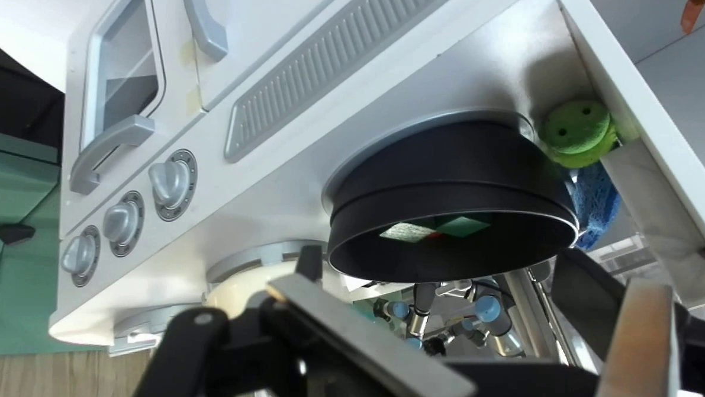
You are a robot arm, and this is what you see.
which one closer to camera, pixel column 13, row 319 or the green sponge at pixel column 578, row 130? the green sponge at pixel column 578, row 130
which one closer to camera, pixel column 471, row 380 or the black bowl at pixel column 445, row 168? pixel column 471, row 380
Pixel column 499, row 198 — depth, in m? 0.230 metres
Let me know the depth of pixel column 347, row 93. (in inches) 9.5 inches
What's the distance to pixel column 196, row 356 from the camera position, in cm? 8.8 centimetres
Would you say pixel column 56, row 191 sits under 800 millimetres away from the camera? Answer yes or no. no
